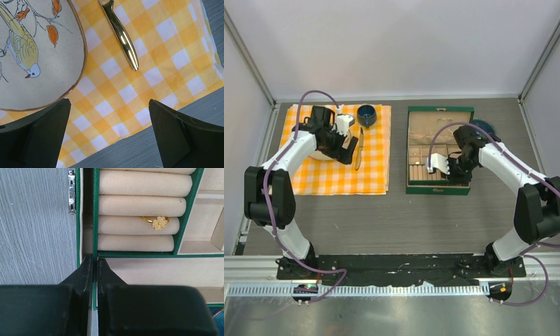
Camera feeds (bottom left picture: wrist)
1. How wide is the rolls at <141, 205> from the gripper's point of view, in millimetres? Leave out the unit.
15
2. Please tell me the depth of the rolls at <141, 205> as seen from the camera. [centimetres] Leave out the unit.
12.0
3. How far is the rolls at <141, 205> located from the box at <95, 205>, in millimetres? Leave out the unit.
35
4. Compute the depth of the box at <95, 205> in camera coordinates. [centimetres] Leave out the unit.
11.6
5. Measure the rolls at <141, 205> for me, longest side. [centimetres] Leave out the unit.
7.1
